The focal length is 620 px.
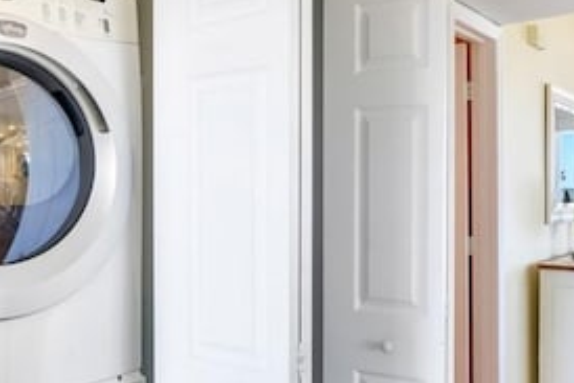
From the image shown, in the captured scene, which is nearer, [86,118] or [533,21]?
[86,118]

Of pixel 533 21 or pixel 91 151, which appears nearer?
pixel 91 151

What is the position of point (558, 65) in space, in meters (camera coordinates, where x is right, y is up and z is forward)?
(1.60, 0.74, 3.65)

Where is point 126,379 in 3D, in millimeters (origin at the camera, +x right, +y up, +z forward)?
(-341, -401, 1300)

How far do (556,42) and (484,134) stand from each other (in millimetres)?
1168

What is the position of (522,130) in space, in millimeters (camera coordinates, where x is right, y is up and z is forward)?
(1197, 306, 3144)

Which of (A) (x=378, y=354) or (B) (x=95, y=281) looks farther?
(A) (x=378, y=354)

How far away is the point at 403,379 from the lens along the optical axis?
172 centimetres

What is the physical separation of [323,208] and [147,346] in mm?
700

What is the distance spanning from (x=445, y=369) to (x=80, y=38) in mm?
1228

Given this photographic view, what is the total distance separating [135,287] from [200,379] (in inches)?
9.6

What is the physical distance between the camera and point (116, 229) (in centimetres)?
127

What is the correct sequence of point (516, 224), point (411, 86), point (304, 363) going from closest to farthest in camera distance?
point (304, 363) → point (411, 86) → point (516, 224)

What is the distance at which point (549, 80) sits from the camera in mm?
3522

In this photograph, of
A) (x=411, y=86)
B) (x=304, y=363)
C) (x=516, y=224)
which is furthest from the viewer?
(x=516, y=224)

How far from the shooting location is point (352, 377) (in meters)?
1.82

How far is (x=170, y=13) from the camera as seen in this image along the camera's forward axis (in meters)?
1.28

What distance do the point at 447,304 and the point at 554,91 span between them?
232cm

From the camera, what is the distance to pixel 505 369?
2.89m

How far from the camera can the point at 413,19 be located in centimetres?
171

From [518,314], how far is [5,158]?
2.63 metres

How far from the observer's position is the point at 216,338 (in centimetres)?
122

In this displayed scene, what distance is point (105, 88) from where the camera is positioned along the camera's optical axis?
1.26 meters
